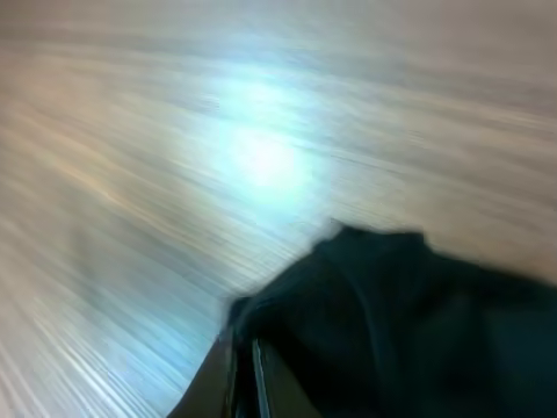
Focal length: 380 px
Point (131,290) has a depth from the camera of 11.7 inches.
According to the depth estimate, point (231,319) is 9.9 inches from the camera.
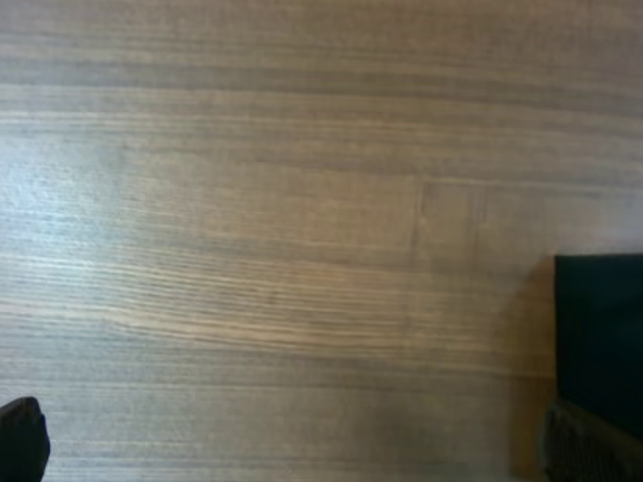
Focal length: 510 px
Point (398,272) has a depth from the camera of 11.2 inches.
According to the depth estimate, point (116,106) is 10.6 inches from the camera.
